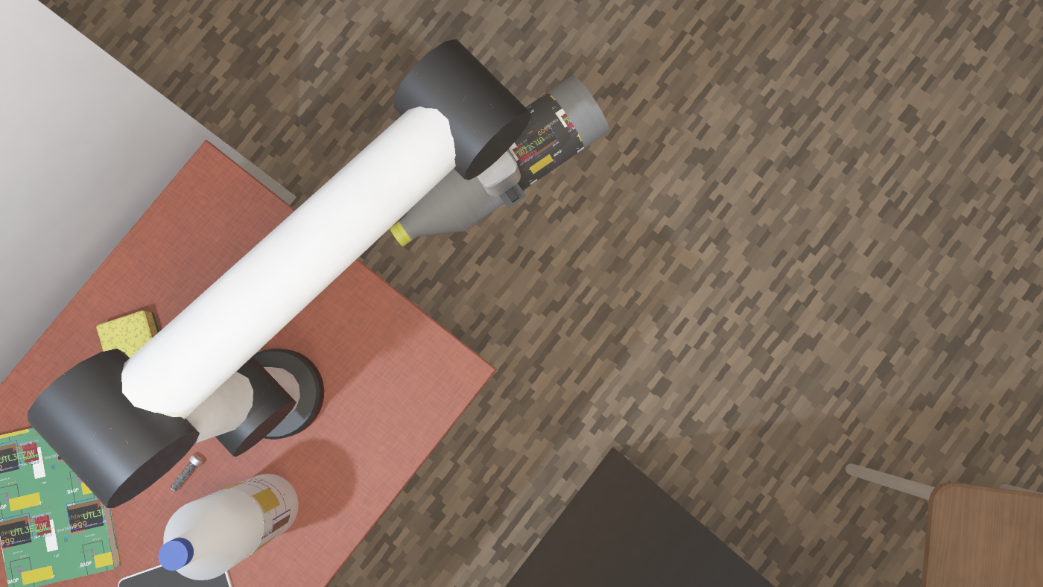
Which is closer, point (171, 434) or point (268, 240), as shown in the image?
point (171, 434)

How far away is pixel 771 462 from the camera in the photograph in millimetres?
2052

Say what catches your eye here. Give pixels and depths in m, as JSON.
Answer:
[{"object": "bolt", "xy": [187, 471], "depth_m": 1.147}]

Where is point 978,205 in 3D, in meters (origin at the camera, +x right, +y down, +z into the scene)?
(1.166, -0.223, 2.109)

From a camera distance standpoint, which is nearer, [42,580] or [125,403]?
[125,403]

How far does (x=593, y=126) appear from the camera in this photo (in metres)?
1.060

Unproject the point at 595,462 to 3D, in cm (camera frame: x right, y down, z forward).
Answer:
(18.4, 41.9, 205.3)

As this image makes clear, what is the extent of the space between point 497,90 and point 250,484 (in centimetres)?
60.4

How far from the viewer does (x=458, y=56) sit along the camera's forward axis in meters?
0.802

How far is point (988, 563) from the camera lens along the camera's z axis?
1580 mm

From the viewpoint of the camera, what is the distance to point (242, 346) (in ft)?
2.428

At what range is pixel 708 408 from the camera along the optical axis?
206.4cm

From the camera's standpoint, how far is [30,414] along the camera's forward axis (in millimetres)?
697

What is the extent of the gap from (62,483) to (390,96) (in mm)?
1296

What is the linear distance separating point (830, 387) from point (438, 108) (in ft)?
5.208

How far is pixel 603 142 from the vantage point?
212.6 cm

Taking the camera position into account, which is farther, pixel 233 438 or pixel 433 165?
pixel 233 438

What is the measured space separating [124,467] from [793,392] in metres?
1.715
